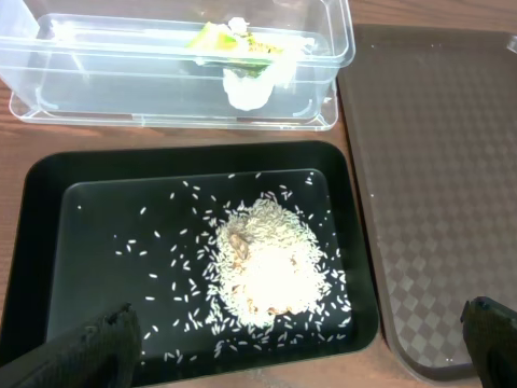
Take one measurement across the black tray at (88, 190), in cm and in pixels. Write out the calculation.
Real size ≈ 27.5 cm
Opposite edges: (11, 273), (366, 257)
Size in pixels = √((366 - 11)² + (273 - 257)²) = 355 px
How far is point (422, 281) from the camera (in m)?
0.334
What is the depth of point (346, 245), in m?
0.331
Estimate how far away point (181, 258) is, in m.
0.308
